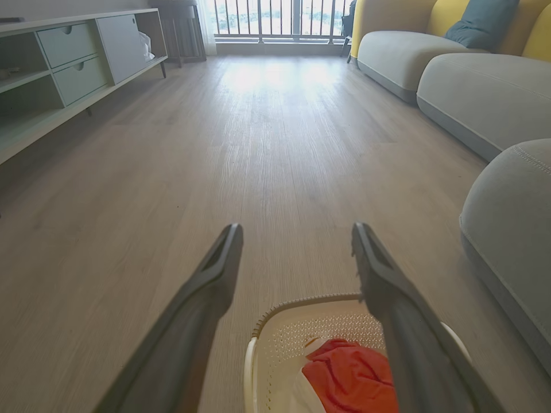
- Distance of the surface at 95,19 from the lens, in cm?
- Roughly 130.5 cm.
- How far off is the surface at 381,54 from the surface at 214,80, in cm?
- Roughly 128.0 cm.
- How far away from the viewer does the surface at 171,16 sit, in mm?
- Roughly 2598 mm.
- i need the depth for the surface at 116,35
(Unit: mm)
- Roughly 1491 mm.
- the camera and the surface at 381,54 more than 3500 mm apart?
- No.
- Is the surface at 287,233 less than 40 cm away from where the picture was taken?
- No.
